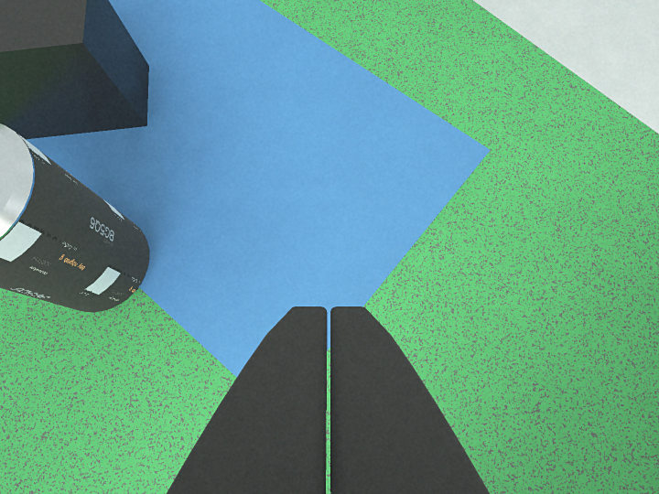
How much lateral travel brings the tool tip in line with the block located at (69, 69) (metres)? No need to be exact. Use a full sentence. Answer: To line the gripper up with the block located at (69, 69), it needs to move 0.16 metres left.
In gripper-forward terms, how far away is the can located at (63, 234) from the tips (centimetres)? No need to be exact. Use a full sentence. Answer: The fingertips would draw even with the can located at (63, 234) after a forward move of 11 centimetres.
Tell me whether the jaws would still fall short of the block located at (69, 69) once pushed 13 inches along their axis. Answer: No.
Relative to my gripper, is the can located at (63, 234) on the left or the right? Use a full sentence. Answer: The lateral correction needed for the can located at (63, 234) is to the left.
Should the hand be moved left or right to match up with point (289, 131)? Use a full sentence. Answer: To bring the tool in line with point (289, 131), nudge it left.
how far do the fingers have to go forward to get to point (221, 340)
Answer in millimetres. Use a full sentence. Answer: Along the tool axis, point (221, 340) sits beyond the tool tip by 144 millimetres.
